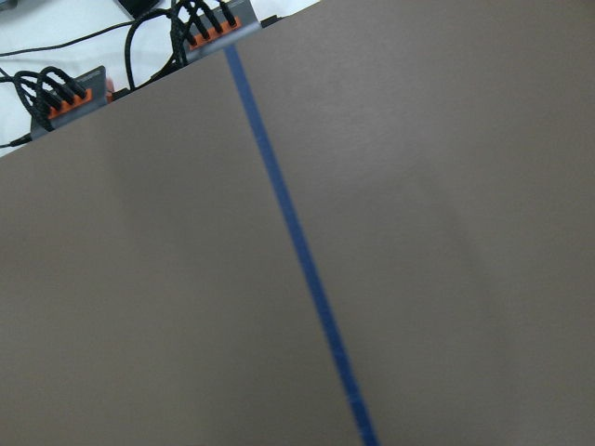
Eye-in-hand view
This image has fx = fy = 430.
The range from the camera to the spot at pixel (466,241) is 0.29 meters.
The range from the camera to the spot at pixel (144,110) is 0.35 meters.
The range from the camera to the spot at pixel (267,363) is 0.30 meters.
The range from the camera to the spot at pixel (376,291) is 0.30 meters.
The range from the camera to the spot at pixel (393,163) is 0.31 meters.
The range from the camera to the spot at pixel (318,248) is 0.31 meters.
